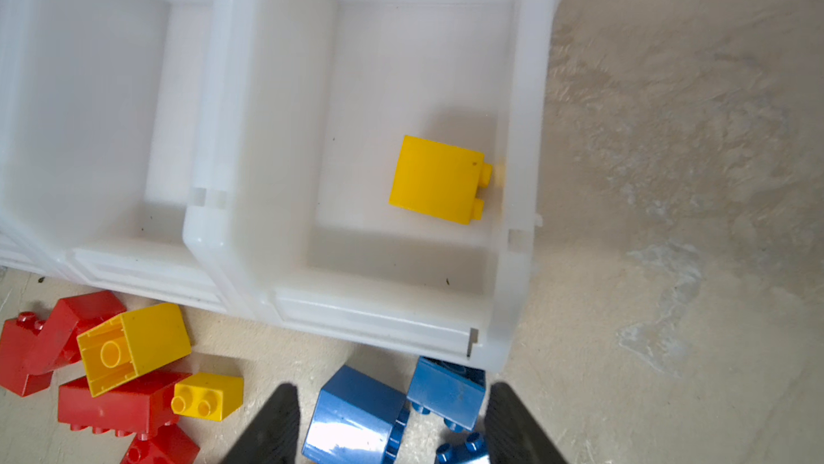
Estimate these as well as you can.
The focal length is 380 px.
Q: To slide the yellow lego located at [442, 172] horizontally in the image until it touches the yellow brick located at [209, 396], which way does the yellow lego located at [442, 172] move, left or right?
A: left
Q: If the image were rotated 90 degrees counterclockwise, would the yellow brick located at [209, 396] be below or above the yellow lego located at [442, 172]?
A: below
